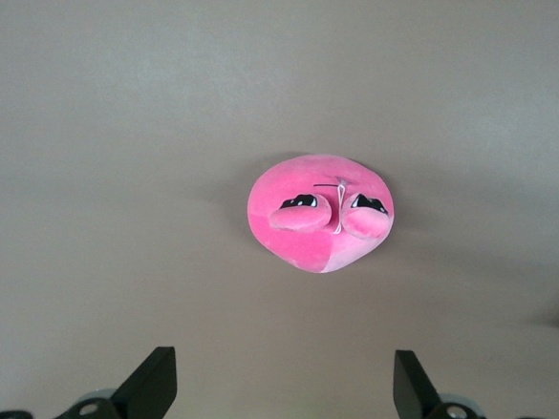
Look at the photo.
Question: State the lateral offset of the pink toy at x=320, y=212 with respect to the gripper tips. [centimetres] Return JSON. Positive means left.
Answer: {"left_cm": -2.1}

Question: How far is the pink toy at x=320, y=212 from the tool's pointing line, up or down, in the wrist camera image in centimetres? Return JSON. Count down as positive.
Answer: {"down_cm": -6.5}

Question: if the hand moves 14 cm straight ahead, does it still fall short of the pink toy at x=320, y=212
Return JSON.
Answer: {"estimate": true}

